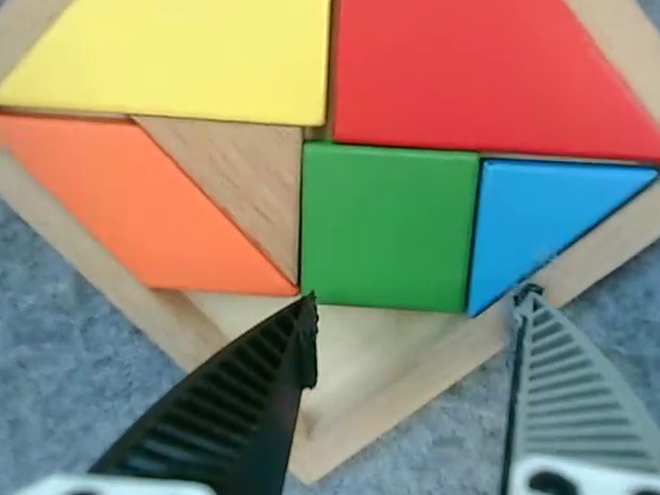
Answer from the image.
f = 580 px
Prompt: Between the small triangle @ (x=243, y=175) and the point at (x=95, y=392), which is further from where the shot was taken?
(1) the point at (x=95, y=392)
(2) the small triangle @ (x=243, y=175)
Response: 1

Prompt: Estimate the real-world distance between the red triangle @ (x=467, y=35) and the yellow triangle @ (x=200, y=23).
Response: 0.05 m

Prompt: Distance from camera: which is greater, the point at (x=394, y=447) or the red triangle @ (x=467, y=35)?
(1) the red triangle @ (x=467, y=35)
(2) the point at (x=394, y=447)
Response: 2

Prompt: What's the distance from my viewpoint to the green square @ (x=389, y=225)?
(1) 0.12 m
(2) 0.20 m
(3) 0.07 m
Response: 1

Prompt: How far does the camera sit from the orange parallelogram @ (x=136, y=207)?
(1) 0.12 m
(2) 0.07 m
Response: 1

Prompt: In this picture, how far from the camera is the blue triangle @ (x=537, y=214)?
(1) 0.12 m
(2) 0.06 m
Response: 1

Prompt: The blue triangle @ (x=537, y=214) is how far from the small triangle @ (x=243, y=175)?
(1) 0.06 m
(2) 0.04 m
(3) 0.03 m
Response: 1

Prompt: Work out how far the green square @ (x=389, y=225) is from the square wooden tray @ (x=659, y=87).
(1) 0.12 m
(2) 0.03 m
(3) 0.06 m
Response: 3

